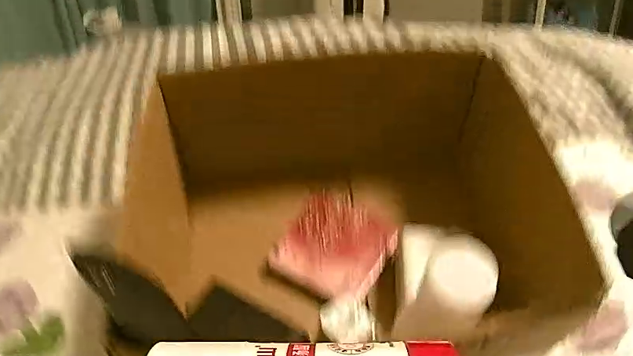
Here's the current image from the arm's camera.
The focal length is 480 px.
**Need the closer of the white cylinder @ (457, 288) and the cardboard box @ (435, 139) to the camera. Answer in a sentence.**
Between the white cylinder @ (457, 288) and the cardboard box @ (435, 139), the one closer to the camera is the white cylinder.

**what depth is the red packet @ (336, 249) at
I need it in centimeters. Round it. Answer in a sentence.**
The z-distance from the camera to the red packet @ (336, 249) is 31 centimeters.

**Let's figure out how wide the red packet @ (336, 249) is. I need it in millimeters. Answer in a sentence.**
The real width of the red packet @ (336, 249) is roughly 68 millimeters.

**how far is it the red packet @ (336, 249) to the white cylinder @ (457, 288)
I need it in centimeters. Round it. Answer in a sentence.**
The actual distance between the red packet @ (336, 249) and the white cylinder @ (457, 288) is close to 13 centimeters.

